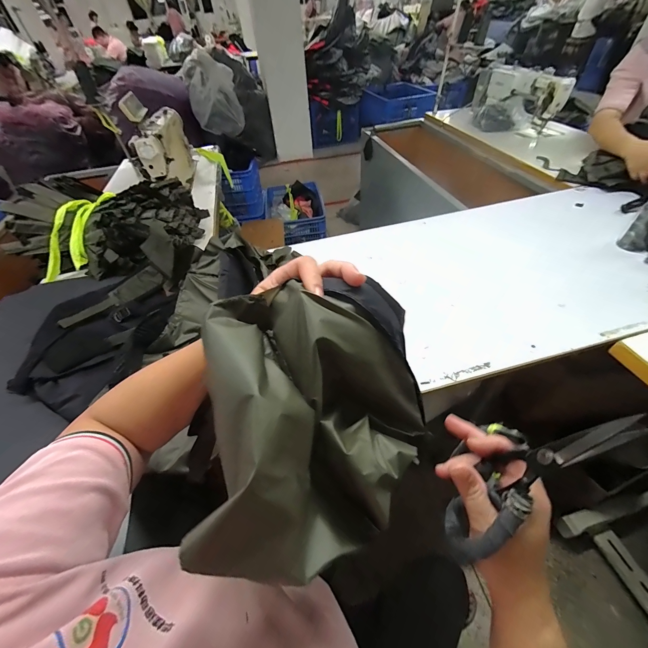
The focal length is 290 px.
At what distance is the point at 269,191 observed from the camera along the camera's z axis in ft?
7.252

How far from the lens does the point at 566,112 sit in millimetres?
1807

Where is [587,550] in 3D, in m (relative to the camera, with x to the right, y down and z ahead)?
(0.841, 0.722, 0.939)

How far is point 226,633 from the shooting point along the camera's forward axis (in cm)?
22.1

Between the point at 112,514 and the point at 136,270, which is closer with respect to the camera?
the point at 112,514

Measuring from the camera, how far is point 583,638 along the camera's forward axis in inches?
34.45

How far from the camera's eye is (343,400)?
286 mm

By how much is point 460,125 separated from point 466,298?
144.7cm

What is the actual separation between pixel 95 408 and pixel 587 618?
4.664 feet

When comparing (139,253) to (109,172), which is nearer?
(139,253)

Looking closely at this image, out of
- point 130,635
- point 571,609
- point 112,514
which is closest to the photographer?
point 130,635

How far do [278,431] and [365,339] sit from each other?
102mm

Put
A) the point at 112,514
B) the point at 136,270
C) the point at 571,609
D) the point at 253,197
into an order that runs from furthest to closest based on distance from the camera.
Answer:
the point at 253,197, the point at 571,609, the point at 136,270, the point at 112,514

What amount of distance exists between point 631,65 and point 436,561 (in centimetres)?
171.1

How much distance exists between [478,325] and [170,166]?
4.316ft

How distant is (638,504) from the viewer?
36.21 inches

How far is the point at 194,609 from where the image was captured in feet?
0.728

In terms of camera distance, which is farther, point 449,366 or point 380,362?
point 449,366

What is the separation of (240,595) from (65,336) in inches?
24.71

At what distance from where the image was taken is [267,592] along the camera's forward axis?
273 mm

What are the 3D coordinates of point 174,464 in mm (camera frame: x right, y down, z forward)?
(-235, 221, 463)

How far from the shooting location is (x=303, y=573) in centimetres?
20.5

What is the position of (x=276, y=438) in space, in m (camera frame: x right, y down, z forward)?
(-0.032, 0.078, 0.200)
